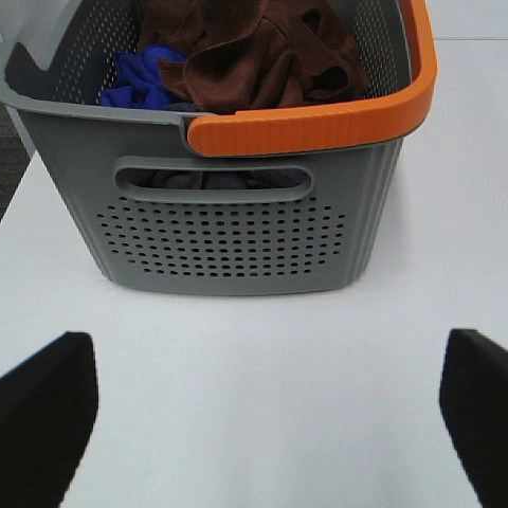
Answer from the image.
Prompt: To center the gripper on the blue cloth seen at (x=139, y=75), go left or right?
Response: left

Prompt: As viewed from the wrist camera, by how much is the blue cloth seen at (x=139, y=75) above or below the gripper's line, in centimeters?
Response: up: 3.5

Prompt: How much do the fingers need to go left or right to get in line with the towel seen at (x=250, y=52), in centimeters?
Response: left: 1.0

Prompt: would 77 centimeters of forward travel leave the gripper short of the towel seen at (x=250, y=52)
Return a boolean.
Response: False

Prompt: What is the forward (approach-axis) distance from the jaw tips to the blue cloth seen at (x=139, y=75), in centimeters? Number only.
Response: 40.3

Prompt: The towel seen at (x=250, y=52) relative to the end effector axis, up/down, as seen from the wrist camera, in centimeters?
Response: up: 5.8

